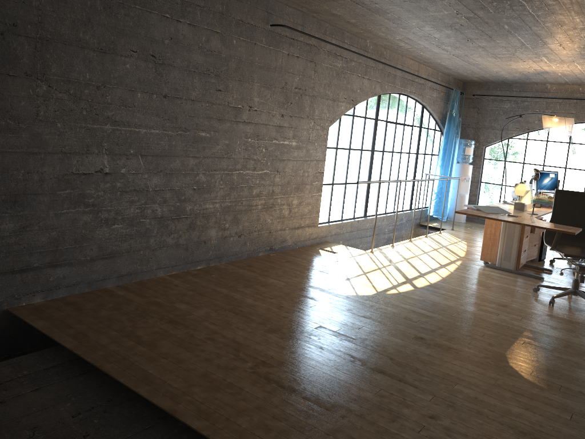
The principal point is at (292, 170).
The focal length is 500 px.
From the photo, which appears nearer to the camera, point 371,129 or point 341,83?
point 341,83

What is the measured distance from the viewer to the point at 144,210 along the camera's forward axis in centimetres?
393

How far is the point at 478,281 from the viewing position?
504cm

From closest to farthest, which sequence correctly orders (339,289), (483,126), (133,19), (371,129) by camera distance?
(133,19), (339,289), (483,126), (371,129)

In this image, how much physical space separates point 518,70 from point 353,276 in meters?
4.46

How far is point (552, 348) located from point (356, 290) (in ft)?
4.99

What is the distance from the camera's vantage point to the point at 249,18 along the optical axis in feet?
15.0

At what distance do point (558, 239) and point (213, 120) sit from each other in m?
3.25

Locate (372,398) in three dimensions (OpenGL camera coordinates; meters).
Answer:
(0.40, -1.15, -2.54)

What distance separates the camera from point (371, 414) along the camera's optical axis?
7.88ft

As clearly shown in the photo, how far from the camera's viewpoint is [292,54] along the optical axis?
5150mm

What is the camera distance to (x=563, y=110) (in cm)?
829

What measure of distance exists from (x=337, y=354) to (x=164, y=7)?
2.77 m

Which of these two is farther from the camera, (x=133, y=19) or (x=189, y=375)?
(x=133, y=19)

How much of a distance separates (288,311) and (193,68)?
207 cm

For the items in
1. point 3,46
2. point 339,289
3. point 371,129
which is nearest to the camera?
point 3,46

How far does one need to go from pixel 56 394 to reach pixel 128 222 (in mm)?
1562

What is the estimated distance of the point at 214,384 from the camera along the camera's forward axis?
2.52 meters

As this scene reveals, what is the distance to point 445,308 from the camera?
13.4 feet

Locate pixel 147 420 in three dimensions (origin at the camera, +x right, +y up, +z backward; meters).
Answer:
(-0.66, -1.14, -2.30)

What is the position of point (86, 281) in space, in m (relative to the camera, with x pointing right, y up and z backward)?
(-1.47, -0.79, -3.61)

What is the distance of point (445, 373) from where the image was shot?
2913 mm

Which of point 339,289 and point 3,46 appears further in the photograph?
point 339,289
